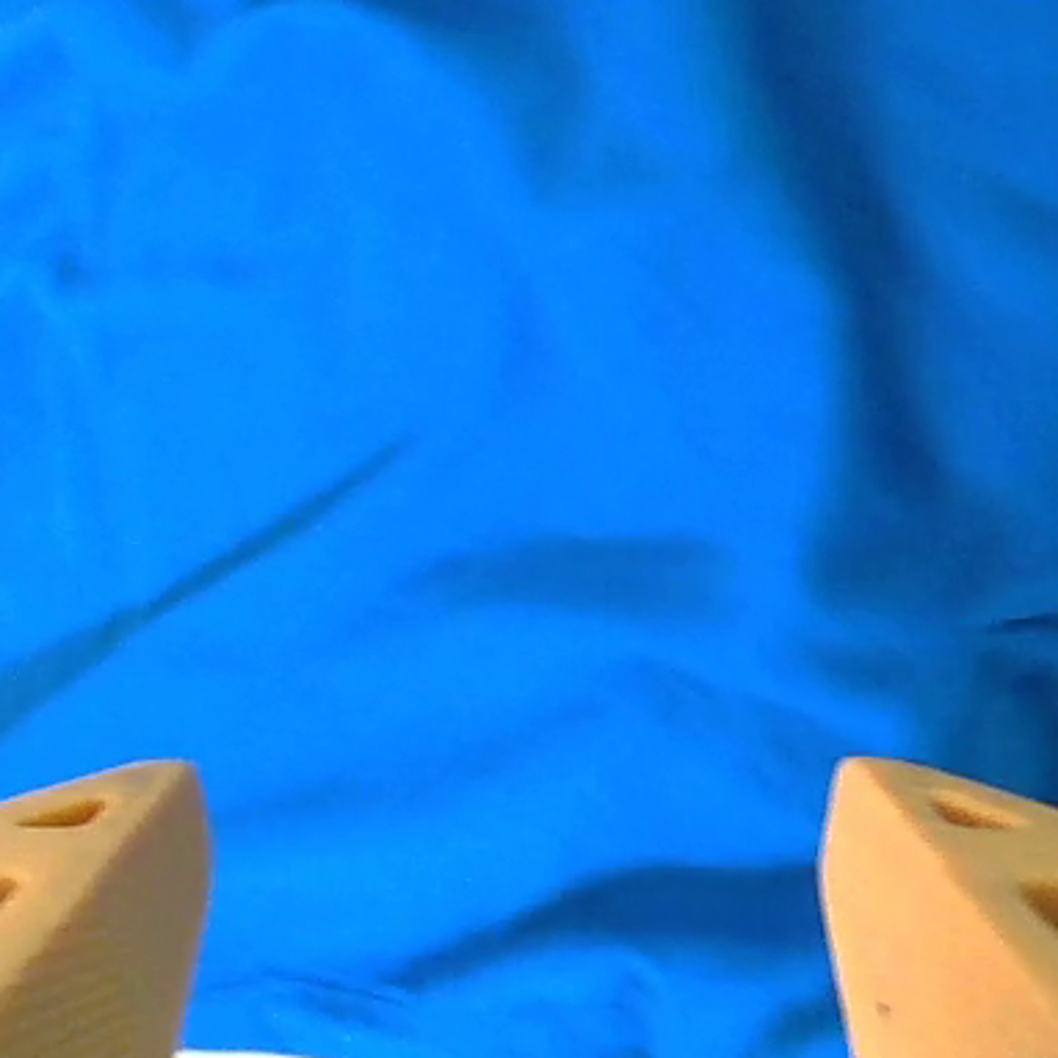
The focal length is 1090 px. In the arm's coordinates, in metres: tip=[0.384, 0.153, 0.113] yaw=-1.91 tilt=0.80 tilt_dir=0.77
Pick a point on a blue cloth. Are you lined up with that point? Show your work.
Blue cloth: pixel (531, 308)
Going straight down, the gripper lands at: (944, 583)
Error right in the image ≈ -0.080 m
Error up in the image ≈ 0.038 m
Image right, in the arm's axes = (cos(yaw), sin(yaw)) = (cos(-1.91), sin(-1.91)) = (-0.333, -0.943)
Image up, in the arm's axes = (-sin(yaw), cos(yaw)) = (0.943, -0.333)
Move = error right × image right + error up × image up = -0.080 × (-0.333, -0.943) + 0.038 × (0.943, -0.333) = (0.062, 0.063) m
Target = tip + move = (0.384, 0.153) + (0.062, 0.063) = (0.446, 0.216) m
Distance to move = √(0.062² + 0.063²) = 0.088 m
Lined up (within 0.02 m)? 0.088 ≥ 0.02, so no
